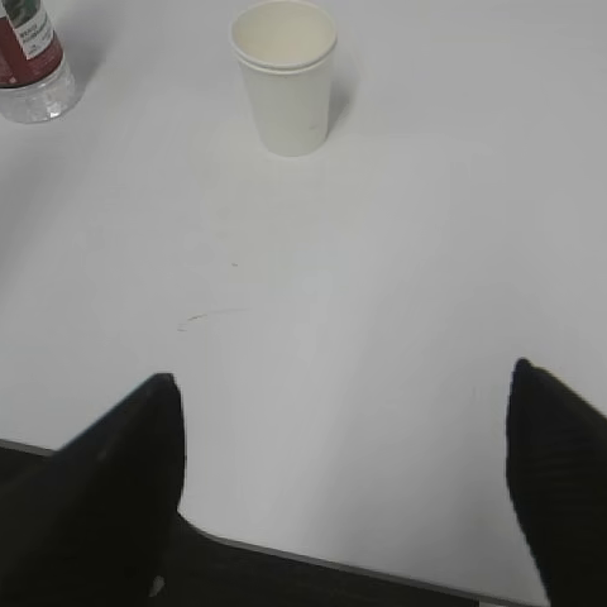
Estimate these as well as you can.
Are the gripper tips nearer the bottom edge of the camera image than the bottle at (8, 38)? yes
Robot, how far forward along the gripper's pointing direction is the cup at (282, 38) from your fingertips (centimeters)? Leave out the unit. 37.1
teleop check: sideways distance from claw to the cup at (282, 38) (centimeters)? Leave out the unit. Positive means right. -3.7
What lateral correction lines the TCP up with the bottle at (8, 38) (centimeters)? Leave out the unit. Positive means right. -22.5
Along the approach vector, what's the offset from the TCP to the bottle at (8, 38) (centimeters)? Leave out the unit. 36.7
